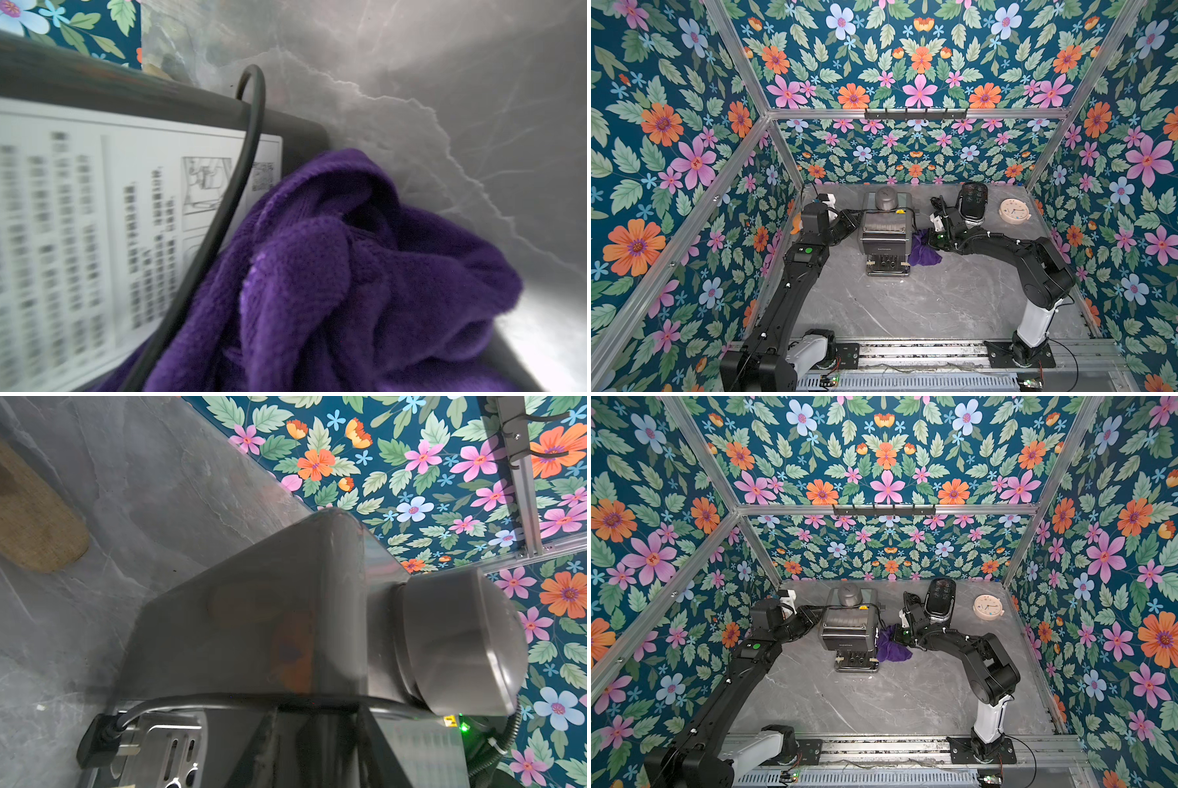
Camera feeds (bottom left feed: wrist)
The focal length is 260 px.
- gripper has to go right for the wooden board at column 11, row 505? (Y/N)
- N
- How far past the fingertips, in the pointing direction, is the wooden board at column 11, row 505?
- Roughly 5.8 inches.
